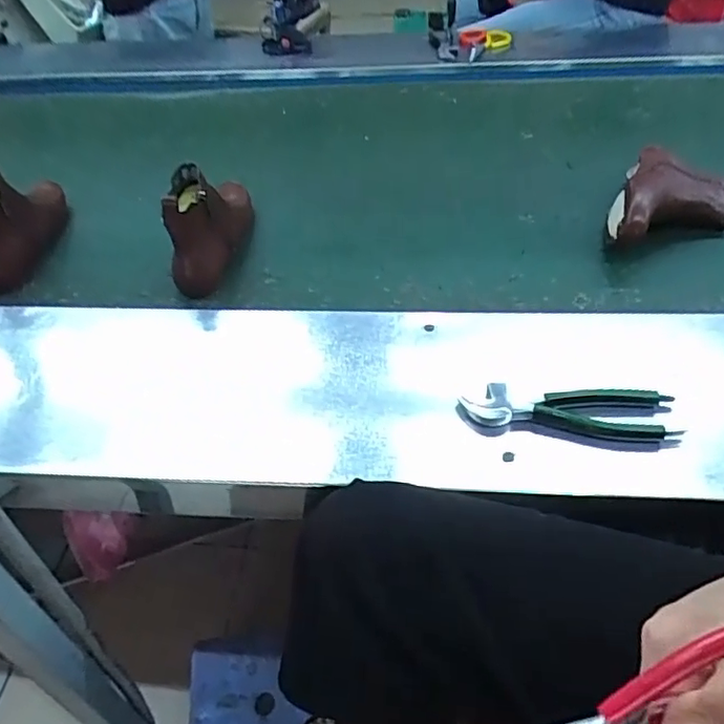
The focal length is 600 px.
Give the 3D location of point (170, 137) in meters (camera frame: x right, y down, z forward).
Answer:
(-0.388, -0.454, 1.194)

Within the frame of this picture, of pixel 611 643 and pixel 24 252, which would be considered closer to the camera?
pixel 611 643

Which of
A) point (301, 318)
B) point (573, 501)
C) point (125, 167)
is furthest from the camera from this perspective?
point (125, 167)

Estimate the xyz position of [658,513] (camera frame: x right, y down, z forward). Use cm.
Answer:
(24.3, 12.4, 50.7)

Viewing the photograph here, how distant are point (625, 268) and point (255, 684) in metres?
0.78

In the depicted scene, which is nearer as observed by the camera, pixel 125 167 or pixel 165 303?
pixel 165 303

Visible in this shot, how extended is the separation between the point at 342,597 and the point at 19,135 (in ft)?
3.61

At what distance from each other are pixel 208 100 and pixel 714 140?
971 mm

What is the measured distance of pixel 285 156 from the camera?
1122mm

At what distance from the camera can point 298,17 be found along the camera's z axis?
4.113 ft

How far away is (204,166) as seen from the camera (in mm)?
1191

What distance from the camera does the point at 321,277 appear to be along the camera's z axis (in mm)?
779

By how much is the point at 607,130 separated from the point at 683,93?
188 mm

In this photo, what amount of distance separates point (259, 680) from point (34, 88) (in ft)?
3.83

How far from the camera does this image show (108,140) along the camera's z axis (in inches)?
45.89

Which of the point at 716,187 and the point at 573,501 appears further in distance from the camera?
the point at 716,187

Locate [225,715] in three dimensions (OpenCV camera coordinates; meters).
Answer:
(-0.196, 0.504, 0.884)

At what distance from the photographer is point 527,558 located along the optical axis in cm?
48.5

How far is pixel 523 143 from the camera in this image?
105.2 centimetres

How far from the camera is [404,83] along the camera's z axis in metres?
1.19

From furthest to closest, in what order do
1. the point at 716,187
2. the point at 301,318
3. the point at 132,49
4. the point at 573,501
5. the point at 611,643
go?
the point at 132,49
the point at 716,187
the point at 301,318
the point at 573,501
the point at 611,643

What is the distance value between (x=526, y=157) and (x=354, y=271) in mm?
450

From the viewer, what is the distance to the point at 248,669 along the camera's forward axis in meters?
0.92
